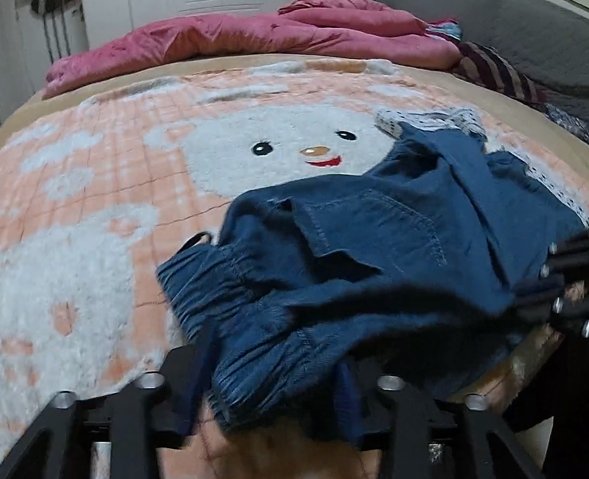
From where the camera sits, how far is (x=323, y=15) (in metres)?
1.059

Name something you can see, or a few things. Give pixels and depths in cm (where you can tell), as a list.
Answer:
- pink duvet [268,39]: 88.8 cm
- grey headboard [536,30]

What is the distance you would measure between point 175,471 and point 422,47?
1334 mm

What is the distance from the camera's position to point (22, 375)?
113 millimetres

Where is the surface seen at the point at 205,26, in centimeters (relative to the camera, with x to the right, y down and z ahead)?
(-28.5, -74.1, 81.3)

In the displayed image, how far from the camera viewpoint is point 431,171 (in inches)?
9.94

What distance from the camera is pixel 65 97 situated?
65.0cm

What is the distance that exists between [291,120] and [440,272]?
316 mm

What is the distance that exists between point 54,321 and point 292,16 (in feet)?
4.861

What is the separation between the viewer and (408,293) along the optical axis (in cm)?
13.4

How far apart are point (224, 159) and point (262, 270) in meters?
0.198

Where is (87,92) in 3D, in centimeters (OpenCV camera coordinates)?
(-59.1, -44.5, 64.9)

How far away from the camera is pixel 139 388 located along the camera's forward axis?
64 mm

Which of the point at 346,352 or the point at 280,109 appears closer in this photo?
the point at 346,352

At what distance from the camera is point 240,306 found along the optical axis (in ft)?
0.450

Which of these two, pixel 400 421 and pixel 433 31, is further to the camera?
pixel 433 31

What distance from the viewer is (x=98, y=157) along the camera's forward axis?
309 mm

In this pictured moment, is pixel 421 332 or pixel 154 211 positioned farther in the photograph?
pixel 154 211
